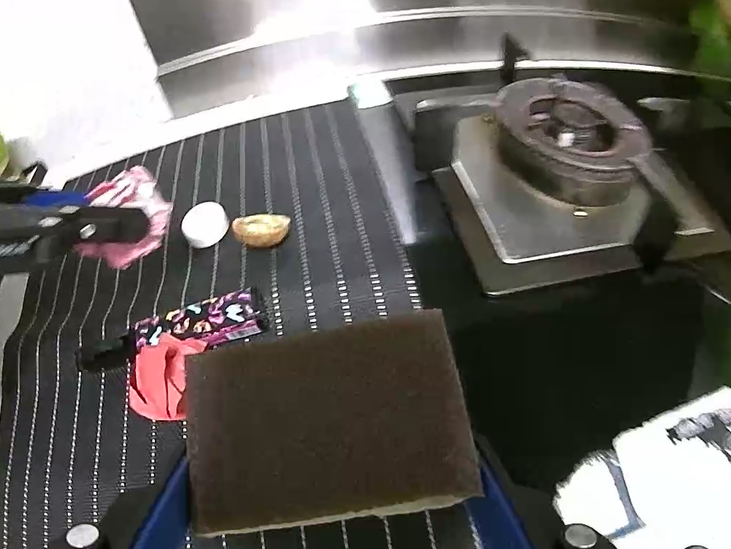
Query: Can I get the width of the brown sponge?
Result: 4.6cm
Query: real length of the brown sponge?
Result: 6.8cm
Query: Depth of the brown sponge from the viewer?
Result: 10.3cm
